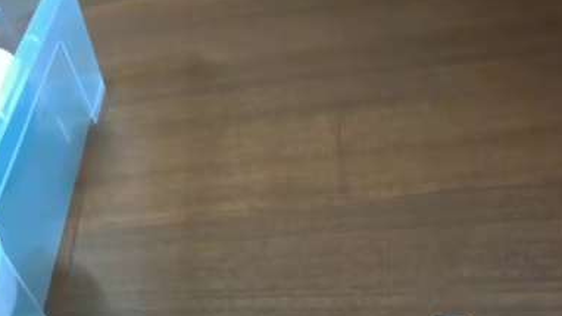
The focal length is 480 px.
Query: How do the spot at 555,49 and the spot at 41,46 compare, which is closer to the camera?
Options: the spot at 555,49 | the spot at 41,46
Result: the spot at 41,46
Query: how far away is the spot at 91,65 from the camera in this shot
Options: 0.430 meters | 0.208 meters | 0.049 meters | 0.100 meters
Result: 0.430 meters
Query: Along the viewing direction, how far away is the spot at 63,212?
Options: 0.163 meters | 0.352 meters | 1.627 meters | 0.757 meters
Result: 0.352 meters
